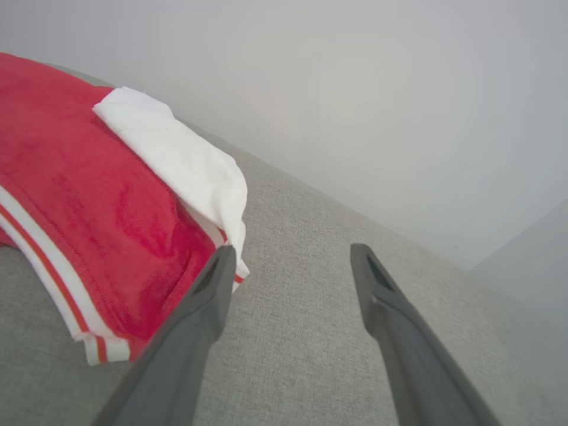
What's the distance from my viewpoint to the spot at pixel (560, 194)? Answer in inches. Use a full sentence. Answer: Relative to the camera, the spot at pixel (560, 194) sits at a depth of 25.0 inches.
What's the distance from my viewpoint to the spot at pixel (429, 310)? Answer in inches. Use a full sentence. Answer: Relative to the camera, the spot at pixel (429, 310) sits at a depth of 11.8 inches.
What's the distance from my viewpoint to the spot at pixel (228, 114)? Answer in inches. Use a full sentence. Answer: Relative to the camera, the spot at pixel (228, 114) sits at a depth of 21.2 inches.
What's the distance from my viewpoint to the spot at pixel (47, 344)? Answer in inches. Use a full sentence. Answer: Relative to the camera, the spot at pixel (47, 344) sits at a depth of 6.2 inches.
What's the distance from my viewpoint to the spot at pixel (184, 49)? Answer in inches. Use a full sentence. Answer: Relative to the camera, the spot at pixel (184, 49) sits at a depth of 18.6 inches.
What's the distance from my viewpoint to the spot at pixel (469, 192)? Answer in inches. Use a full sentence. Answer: Relative to the camera, the spot at pixel (469, 192) sits at a depth of 25.1 inches.
